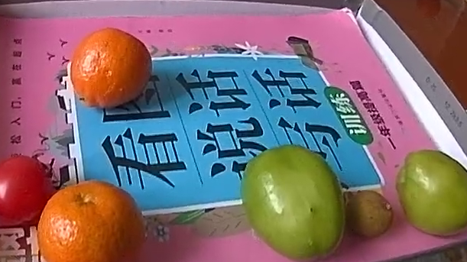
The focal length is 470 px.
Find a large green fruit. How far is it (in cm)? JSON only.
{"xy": [293, 203], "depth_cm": 19.1}
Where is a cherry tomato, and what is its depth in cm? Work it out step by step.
Pixel: (15, 187)
Edge pixels: (0, 220), (35, 159)
Apparent size = sqrt((35 - 0)^2 + (220 - 159)^2) = 70 px
Physical size ≈ 3.0 cm
Distance = focal length * physical size / apparent size = 470 * 3.0 / 70 = 20.1 cm
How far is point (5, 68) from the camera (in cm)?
26.6
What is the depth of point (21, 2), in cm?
29.3
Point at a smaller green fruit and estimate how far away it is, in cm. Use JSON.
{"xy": [437, 191], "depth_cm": 21.1}
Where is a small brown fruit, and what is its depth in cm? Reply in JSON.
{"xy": [367, 211], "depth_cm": 21.3}
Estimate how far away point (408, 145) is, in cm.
27.6
